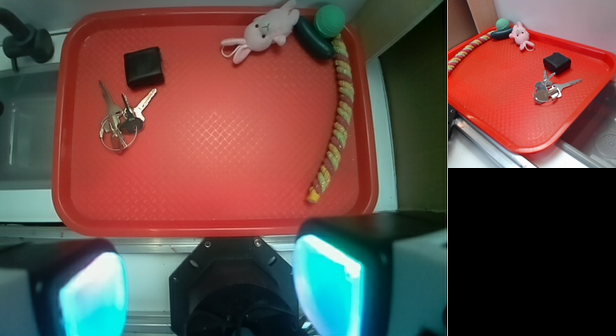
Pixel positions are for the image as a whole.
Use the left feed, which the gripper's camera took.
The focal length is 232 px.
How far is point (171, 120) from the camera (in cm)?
30.1
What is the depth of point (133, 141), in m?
0.298
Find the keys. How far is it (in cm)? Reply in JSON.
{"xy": [131, 126], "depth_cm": 29.8}
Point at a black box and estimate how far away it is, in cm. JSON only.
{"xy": [144, 67], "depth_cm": 28.4}
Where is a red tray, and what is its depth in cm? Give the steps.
Location: (209, 203)
Endpoints: (55, 124), (371, 120)
Apparent size = √((371 − 55)² + (124 − 120)²) = 316 px
True size ≈ 41.1 cm
Distance from the camera = focal length × true size / apparent size = 232 × 41.1 / 316 = 30.2 cm
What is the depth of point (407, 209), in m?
0.287
